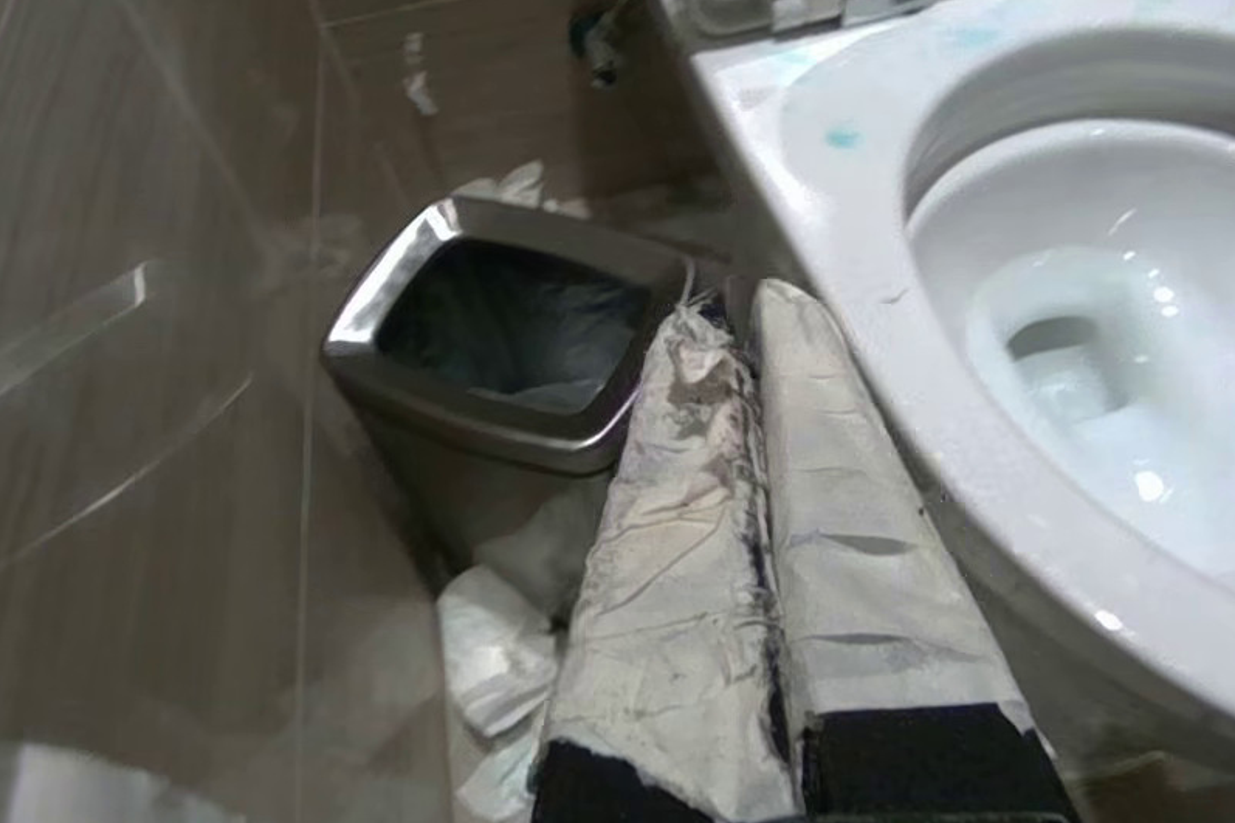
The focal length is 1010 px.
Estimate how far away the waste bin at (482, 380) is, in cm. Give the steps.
Actual size ≈ 25.4 cm
Endpoints: (428, 522), (547, 212)
Size in pixels = √((547 - 428)² + (522 - 212)²) = 332 px
Distance from the camera = focal length · actual size / size in pixels = 1010 · 25.4 / 332 = 77.3 cm
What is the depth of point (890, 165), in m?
0.545
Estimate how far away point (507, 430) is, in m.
0.631
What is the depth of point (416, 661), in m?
0.776
